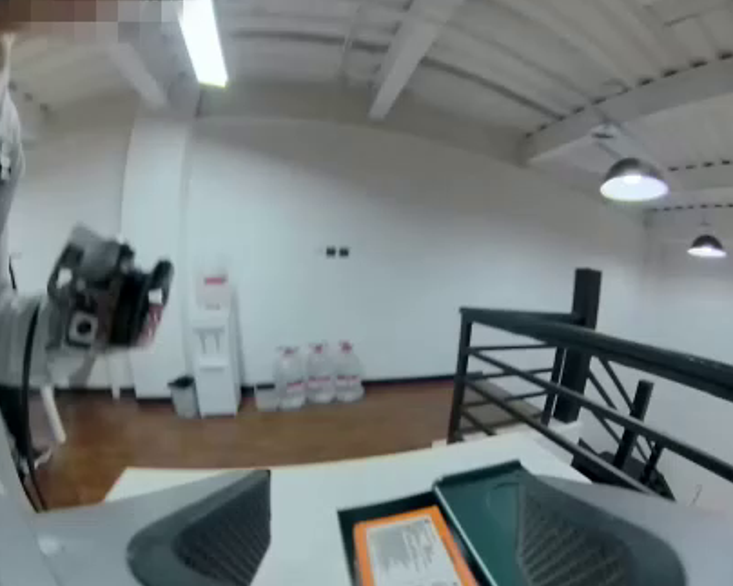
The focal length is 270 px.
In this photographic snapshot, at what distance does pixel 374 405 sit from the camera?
100.23 inches

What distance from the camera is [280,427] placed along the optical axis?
2081mm

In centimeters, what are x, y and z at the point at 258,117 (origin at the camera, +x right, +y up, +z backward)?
(-102.5, 168.2, -240.9)

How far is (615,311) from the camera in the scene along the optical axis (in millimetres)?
3606

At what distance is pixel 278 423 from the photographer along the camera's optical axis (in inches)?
84.53

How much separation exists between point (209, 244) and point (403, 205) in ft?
6.20

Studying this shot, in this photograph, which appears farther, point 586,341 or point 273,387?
point 273,387

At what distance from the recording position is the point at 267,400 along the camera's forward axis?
2.34 meters

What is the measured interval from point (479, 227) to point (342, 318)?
1817mm

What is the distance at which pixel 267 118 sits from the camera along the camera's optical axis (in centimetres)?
242.9

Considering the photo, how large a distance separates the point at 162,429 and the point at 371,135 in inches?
128.93

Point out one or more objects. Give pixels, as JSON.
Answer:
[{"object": "water dispenser", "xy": [209, 343]}]

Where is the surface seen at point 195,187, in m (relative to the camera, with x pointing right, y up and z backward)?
(-1.593, 1.023, -2.382)

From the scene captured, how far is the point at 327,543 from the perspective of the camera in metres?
0.25

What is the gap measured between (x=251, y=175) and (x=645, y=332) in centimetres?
638.1

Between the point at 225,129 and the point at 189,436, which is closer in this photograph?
the point at 189,436

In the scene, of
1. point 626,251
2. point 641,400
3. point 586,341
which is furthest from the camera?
point 626,251

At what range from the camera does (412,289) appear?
2884 mm
